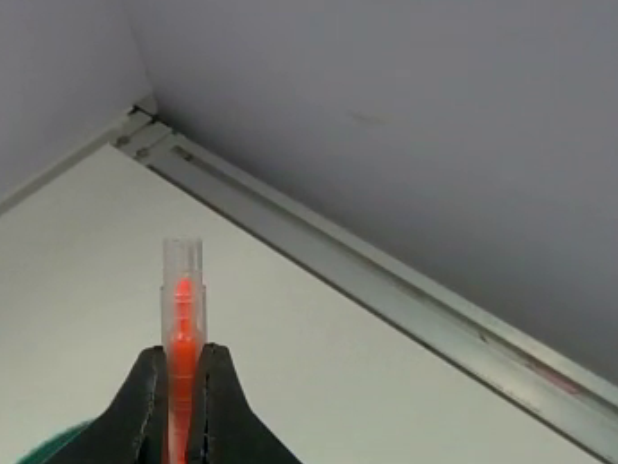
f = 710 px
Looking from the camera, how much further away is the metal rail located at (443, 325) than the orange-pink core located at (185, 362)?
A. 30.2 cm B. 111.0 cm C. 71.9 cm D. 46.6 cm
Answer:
A.
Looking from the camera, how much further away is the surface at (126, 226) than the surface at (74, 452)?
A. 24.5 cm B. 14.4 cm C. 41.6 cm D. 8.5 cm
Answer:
C.
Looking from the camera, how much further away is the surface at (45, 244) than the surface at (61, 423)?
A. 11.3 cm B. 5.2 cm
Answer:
A.
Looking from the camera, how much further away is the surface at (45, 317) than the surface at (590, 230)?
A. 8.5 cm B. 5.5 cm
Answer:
A.
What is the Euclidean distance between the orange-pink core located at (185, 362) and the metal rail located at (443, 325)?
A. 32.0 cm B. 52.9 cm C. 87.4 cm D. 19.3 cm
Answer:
A.
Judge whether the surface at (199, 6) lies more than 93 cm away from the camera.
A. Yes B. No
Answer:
B.
